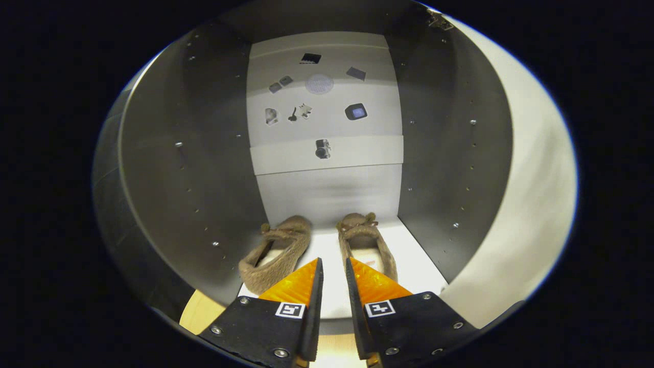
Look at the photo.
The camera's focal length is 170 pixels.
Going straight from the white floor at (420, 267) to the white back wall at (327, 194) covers 270 millimetres.
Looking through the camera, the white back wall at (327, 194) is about 387 millimetres away.
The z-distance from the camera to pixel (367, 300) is 77 millimetres.
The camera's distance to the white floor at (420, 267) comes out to 251 millimetres.
